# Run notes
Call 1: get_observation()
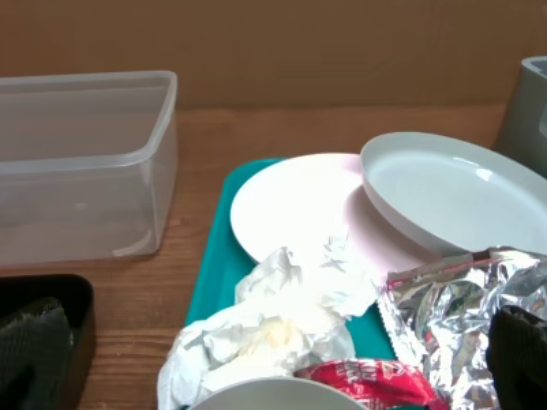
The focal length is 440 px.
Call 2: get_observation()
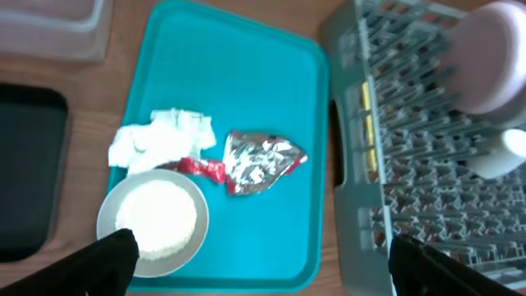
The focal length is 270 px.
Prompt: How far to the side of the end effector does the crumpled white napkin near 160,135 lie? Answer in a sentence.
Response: Compared with the fingertips, the crumpled white napkin near 160,135 sits off to the side by 12.8 cm to the left.

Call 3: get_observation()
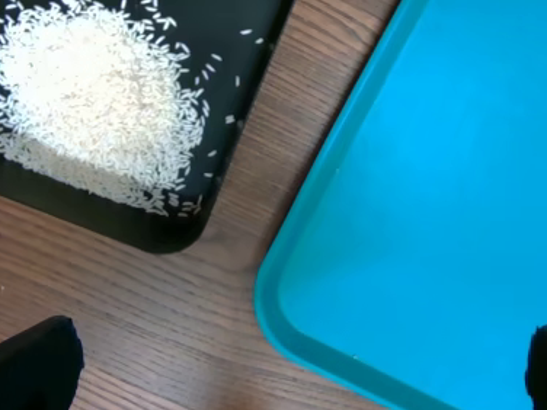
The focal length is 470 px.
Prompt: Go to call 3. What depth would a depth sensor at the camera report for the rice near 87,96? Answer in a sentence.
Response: Relative to the camera, the rice near 87,96 sits at a depth of 28.6 cm.

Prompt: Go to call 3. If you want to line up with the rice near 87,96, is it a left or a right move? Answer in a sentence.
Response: Relative to the end effector, the rice near 87,96 falls on the left.

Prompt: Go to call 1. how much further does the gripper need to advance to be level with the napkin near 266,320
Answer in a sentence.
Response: Ignoring sideways offset, the napkin near 266,320 is ahead of the fingertips along the gripper's pointing direction by 11.1 cm.

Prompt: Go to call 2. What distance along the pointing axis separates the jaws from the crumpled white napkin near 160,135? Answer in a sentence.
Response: The forward distance from the fingertips along the gripper's axis to the crumpled white napkin near 160,135 is 23.3 cm.

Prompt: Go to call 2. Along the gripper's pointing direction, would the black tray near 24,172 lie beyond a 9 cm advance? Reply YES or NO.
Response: YES.

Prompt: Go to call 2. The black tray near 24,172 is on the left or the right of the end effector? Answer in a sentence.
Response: Measured against the claw, the black tray near 24,172 lies left.

